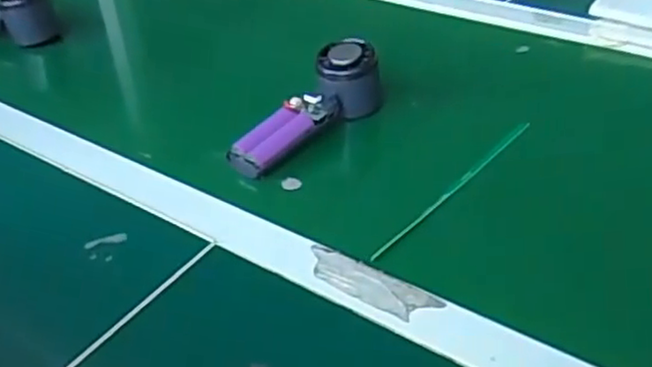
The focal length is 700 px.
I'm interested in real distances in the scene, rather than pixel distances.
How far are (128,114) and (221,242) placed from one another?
0.822 metres

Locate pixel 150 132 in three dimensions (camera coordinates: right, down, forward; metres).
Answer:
(-0.312, -0.090, 1.237)

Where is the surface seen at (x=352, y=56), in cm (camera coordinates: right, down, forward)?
(2.3, -11.1, 61.2)

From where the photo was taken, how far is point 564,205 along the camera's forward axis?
2.487 feet

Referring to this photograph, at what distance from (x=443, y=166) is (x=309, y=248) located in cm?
33.2

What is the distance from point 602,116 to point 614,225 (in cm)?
11.8

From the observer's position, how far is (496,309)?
2.643ft

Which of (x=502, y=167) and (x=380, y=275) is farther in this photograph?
(x=502, y=167)

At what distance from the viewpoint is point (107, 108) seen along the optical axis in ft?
4.113

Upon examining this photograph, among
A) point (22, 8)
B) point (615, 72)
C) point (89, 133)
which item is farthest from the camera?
point (89, 133)

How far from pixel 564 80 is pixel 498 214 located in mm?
161

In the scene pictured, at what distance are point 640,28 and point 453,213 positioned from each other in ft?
0.880

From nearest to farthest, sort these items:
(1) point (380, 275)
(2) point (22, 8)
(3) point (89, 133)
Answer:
(1) point (380, 275), (2) point (22, 8), (3) point (89, 133)

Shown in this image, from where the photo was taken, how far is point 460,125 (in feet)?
2.539

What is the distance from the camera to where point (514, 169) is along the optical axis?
0.761 meters

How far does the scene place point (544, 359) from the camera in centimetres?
41.0

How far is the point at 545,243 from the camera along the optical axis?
77.6 cm

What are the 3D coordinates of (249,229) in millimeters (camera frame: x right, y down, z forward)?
(-57, 34, 515)

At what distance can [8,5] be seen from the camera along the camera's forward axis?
757 mm

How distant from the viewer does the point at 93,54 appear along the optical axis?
3.967 feet

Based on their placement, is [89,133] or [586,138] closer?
[586,138]

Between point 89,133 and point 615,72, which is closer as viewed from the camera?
point 615,72

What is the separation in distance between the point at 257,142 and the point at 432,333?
0.230 meters
